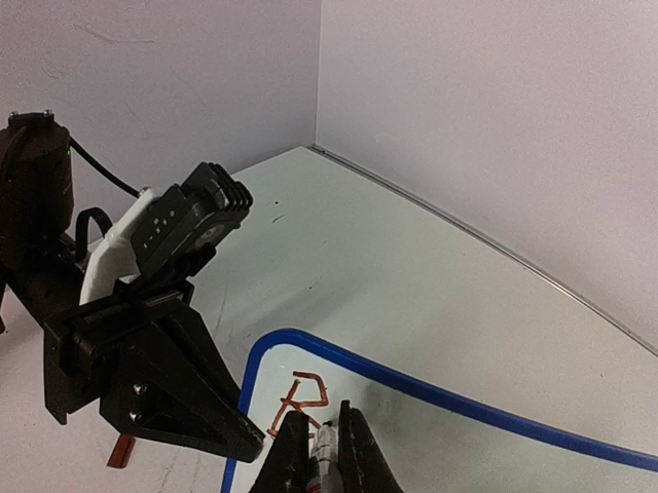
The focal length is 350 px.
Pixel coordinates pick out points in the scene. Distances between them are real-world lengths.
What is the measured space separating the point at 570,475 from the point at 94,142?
568mm

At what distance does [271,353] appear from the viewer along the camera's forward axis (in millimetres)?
138

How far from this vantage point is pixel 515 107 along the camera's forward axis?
1.318ft

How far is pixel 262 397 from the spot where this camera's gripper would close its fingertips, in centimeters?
5.8

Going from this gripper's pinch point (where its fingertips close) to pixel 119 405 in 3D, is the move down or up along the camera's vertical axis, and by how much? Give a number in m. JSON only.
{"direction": "down", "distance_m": 0.027}

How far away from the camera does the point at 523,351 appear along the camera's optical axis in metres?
0.351

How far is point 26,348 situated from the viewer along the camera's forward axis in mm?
312

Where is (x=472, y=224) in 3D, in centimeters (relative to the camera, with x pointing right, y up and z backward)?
(24.5, 3.8, -54.0)

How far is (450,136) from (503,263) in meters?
0.206

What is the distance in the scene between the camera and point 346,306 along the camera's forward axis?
398mm

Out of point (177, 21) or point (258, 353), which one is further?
point (177, 21)

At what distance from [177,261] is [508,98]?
0.457 metres

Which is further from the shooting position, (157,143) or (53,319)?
(157,143)

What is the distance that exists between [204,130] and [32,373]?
430 millimetres

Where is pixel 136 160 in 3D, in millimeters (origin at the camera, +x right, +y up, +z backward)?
(-277, 130, -471)

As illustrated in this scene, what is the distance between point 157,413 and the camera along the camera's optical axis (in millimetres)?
155

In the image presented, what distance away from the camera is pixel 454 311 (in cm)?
39.7

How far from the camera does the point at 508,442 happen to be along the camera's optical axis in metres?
0.107

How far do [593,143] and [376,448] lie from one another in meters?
0.461

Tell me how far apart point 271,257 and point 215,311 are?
107mm

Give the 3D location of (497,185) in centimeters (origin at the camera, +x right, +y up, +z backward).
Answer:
(26.1, 9.3, -47.7)

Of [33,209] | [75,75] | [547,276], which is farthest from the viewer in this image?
[547,276]

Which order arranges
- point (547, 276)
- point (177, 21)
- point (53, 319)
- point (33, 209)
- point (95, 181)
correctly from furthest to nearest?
point (547, 276)
point (95, 181)
point (177, 21)
point (33, 209)
point (53, 319)

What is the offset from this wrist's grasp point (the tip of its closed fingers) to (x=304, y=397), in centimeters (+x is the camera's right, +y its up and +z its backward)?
(-0.9, -1.0, -4.1)

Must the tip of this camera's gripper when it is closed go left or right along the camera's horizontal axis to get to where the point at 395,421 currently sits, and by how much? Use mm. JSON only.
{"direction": "right", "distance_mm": 26}

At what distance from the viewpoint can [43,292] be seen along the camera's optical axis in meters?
0.155

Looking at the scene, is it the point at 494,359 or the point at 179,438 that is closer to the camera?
the point at 179,438
